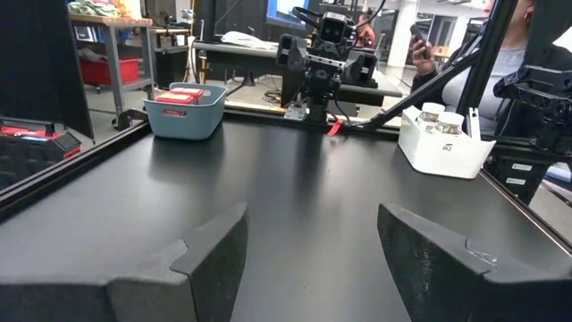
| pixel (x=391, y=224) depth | 3.7 in. |
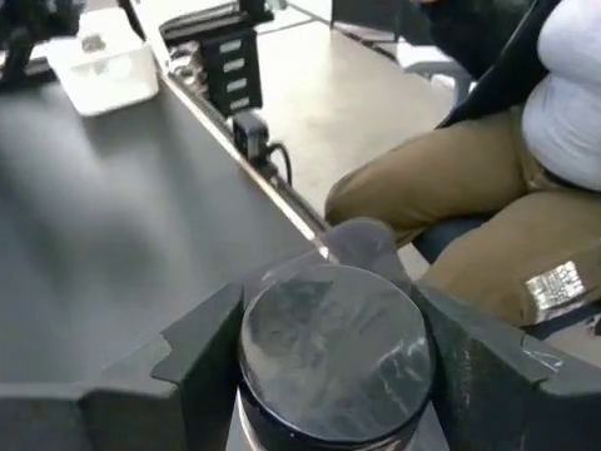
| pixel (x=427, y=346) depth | 3.4 in. |
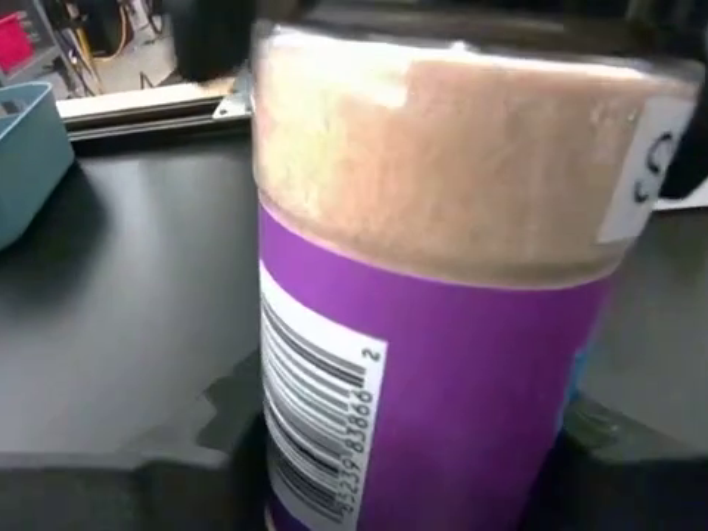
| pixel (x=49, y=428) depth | 10.0 in. |
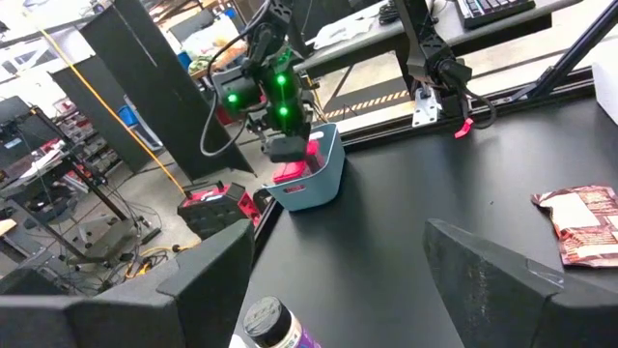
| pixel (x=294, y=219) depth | 23.7 in. |
